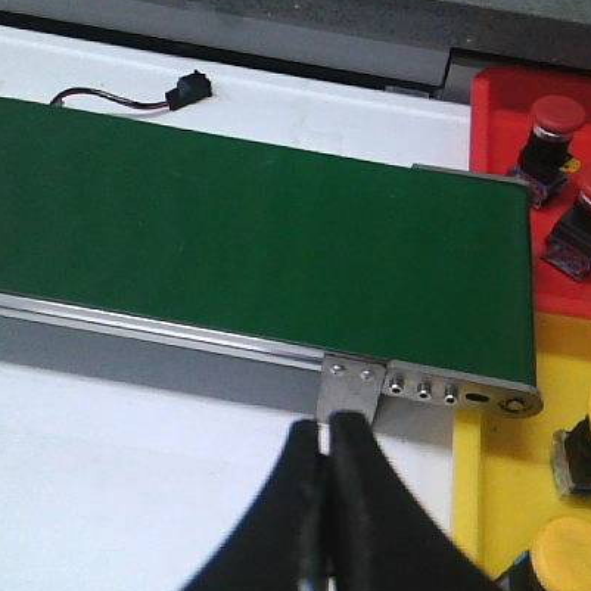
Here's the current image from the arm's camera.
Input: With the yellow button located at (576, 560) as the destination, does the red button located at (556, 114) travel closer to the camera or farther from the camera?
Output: Closer
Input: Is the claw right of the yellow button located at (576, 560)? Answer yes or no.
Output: No
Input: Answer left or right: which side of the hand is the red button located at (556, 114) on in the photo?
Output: Right
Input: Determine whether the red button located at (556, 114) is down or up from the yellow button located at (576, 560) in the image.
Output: Up
